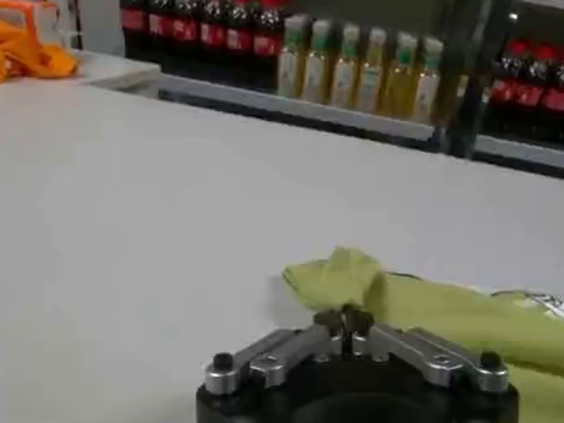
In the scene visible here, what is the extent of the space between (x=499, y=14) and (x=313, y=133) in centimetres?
58.4

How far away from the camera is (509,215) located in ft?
1.314

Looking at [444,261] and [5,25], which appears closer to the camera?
[444,261]

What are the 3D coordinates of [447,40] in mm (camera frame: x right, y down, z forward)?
(445, -459, 1054)

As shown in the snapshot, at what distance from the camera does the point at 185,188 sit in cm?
35.6

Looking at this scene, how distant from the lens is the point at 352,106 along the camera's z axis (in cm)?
107.2

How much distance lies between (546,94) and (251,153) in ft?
2.940

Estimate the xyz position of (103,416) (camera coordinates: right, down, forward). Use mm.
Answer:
(-70, 80, 162)

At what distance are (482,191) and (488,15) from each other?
0.586m

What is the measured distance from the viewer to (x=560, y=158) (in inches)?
38.65

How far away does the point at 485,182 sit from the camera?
0.481m

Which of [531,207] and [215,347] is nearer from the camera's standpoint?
[215,347]

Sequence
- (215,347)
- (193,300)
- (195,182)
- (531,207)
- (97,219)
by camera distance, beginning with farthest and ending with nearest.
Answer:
(531,207), (195,182), (97,219), (193,300), (215,347)

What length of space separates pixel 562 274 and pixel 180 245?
29.8cm

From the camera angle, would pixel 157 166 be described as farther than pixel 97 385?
Yes

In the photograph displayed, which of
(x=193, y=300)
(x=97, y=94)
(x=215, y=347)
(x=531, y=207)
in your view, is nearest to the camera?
(x=215, y=347)

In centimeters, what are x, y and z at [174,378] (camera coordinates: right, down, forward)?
(-4.7, 7.4, 18.2)

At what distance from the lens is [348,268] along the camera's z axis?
0.852 feet

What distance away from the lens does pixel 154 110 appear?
55.8cm

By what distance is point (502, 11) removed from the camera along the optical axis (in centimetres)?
82.3

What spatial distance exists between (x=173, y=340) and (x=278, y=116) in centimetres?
117.7

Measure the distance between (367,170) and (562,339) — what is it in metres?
0.281

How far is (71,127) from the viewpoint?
1.496 ft
